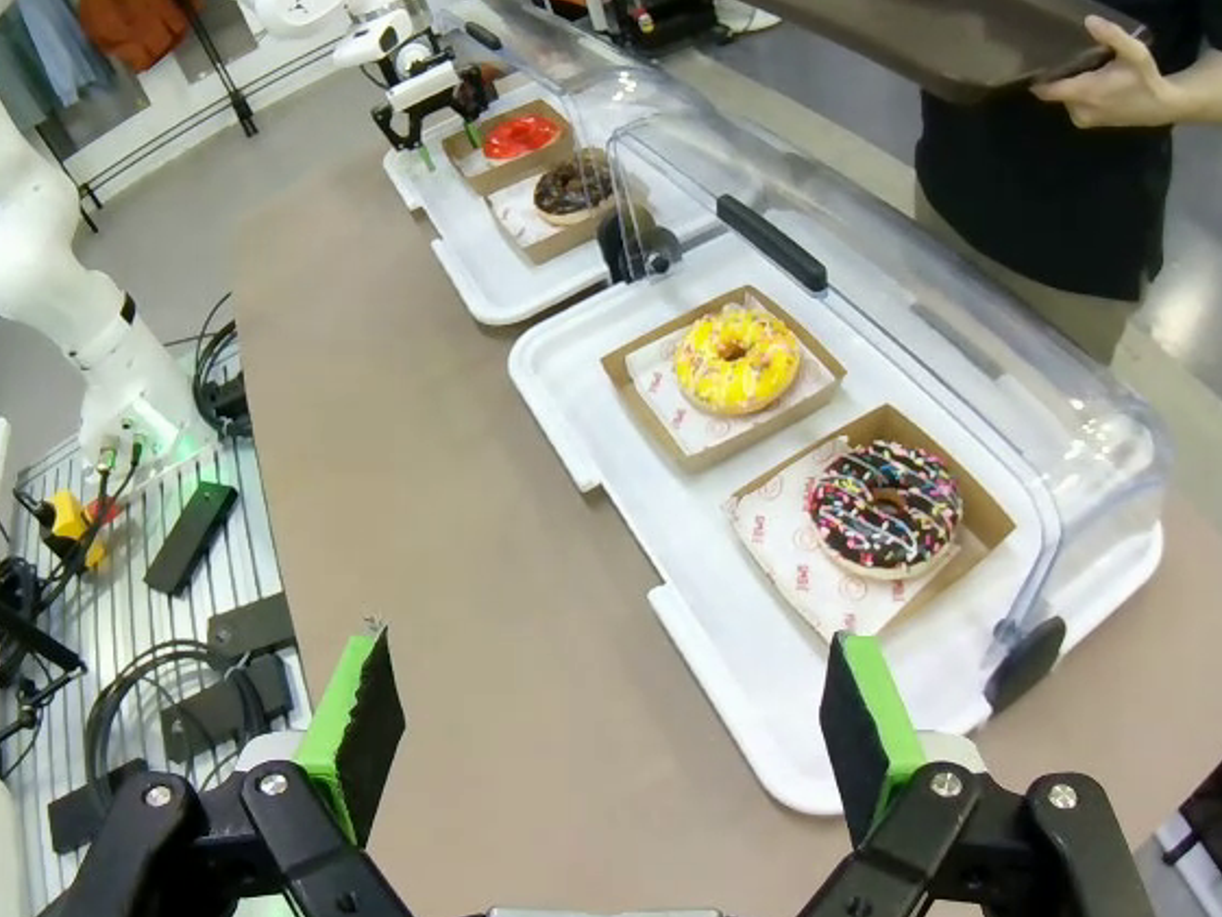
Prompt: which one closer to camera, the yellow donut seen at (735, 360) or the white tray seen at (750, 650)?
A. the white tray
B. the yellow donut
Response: A

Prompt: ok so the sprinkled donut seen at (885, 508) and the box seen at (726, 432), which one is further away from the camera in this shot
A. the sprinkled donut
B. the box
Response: B

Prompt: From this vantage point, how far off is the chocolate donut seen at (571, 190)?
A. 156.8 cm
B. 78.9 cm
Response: B

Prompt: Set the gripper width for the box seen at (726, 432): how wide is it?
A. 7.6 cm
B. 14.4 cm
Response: B

